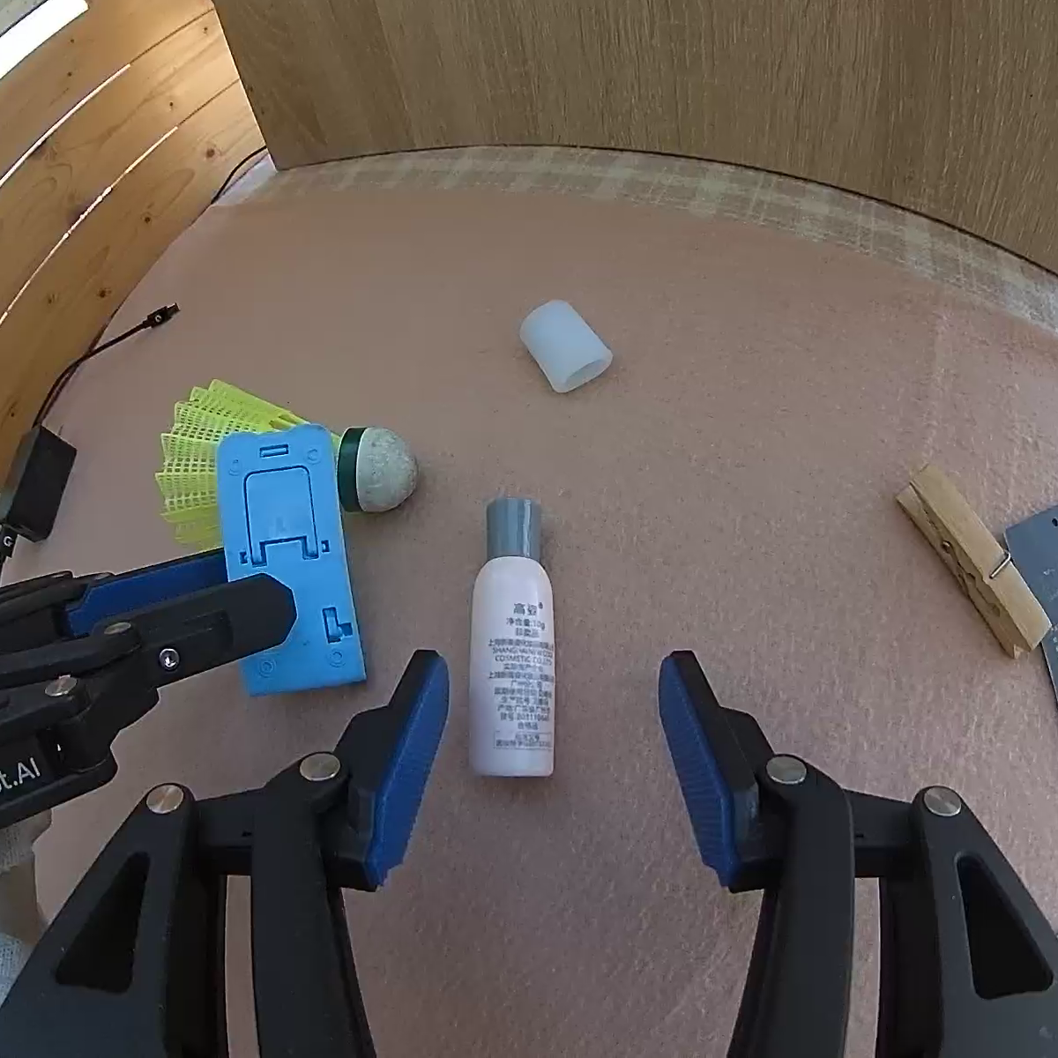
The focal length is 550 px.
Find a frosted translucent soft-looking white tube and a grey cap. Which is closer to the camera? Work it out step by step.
Frosted translucent soft-looking white tube: pixel (567, 347), depth ≈ 16.9 cm
Grey cap: pixel (513, 529), depth ≈ 14.3 cm
Depths: 14.3 < 16.9
Closer to the camera: grey cap
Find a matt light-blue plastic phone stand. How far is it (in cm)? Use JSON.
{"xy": [294, 555], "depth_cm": 14.3}
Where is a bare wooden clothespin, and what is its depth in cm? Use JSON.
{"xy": [972, 562], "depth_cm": 11.1}
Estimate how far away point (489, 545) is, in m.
0.144
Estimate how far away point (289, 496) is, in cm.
14.5
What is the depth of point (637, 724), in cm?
12.9
